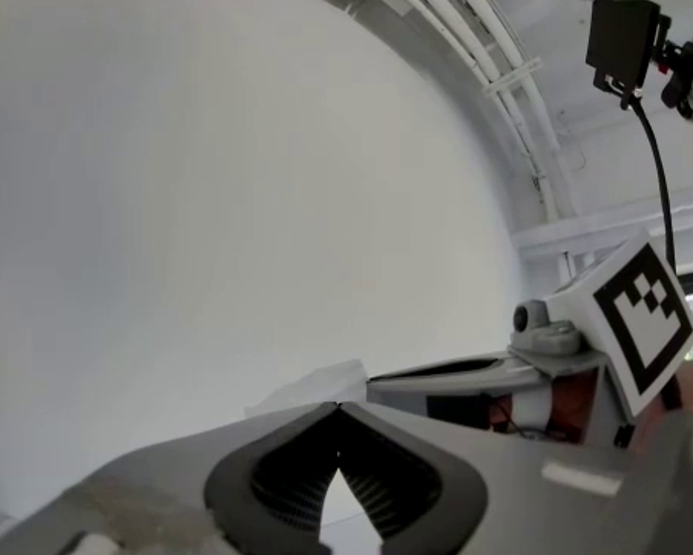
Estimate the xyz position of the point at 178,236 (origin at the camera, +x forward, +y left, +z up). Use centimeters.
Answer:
(34.2, 29.0, 7.2)

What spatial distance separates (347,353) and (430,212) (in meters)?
0.605

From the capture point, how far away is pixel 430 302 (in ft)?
2.480

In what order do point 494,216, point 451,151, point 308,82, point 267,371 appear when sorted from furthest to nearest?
1. point 494,216
2. point 451,151
3. point 308,82
4. point 267,371

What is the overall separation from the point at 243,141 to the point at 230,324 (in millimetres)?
385

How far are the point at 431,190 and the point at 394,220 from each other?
11.93 inches

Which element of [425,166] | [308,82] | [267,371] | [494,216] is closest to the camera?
[267,371]

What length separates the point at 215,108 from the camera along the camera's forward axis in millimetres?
399

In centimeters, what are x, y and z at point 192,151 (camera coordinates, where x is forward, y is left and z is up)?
(36.6, 29.7, 25.1)

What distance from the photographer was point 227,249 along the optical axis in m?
0.395

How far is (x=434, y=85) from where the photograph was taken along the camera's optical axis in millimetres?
1157

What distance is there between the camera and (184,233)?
349mm

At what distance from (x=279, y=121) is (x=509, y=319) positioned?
158.5 centimetres

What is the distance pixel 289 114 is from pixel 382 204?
360 millimetres

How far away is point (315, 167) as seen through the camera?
54.1 cm

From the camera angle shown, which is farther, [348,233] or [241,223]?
[348,233]

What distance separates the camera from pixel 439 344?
0.768m

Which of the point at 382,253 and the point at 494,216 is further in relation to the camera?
the point at 494,216

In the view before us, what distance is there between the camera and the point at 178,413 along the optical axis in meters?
0.299

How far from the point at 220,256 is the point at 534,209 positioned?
2.446 m

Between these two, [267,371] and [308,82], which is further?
[308,82]

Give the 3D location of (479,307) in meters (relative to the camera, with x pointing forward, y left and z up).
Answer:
(1.009, -0.622, -0.138)

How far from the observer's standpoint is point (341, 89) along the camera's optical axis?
64.7cm
